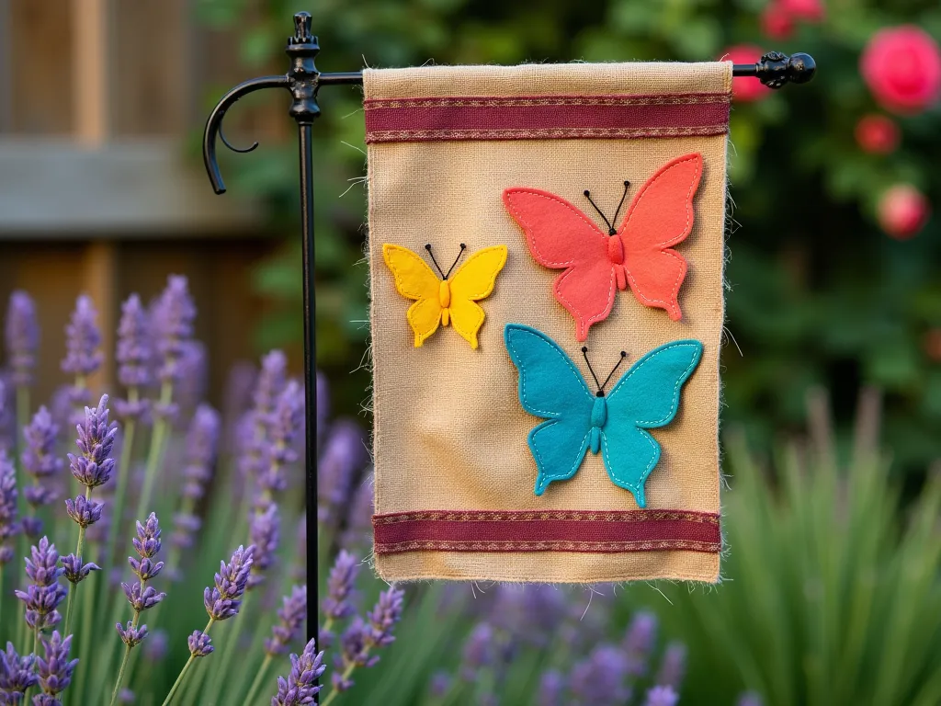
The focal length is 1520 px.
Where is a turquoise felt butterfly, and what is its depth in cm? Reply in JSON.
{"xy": [597, 408], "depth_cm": 107.8}
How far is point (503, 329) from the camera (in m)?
1.08
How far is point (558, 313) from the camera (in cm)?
108.5
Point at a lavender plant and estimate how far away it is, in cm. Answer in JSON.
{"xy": [91, 479], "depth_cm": 97.1}
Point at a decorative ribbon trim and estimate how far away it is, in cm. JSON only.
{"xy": [547, 119], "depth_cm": 106.9}
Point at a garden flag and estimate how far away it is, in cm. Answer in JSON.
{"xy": [548, 318], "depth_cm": 108.6}
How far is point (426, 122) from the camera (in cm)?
106.8
